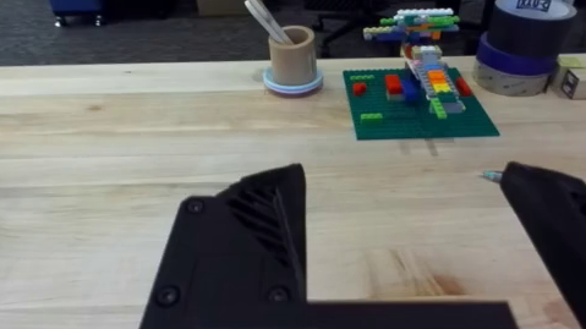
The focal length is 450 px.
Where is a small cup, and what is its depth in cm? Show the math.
Location: (295, 70)
Opposite edges: (290, 26), (295, 84)
Apparent size = √((295 − 290)² + (84 − 26)²) = 58 px
Real size ≈ 7.7 cm
Depth = focal length × real size / apparent size = 450 × 7.7 / 58 = 59.7 cm
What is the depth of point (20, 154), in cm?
48.6
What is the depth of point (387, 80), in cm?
56.1
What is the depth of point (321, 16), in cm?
299.3
